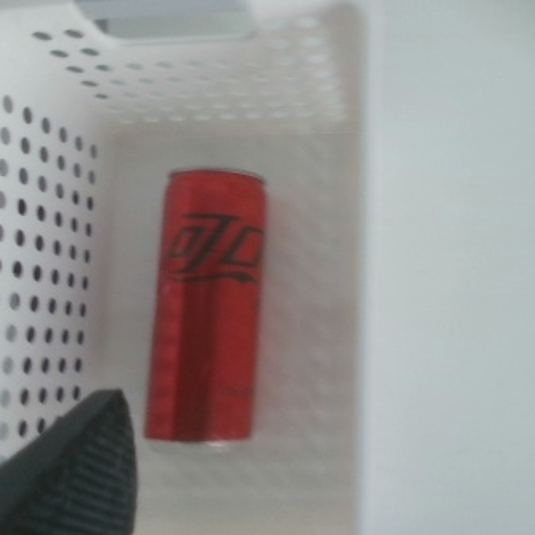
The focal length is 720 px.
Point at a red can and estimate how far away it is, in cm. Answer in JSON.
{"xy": [200, 394], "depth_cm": 34.1}
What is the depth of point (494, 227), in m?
0.40
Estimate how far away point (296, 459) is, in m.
0.38
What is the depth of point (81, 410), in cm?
10.6
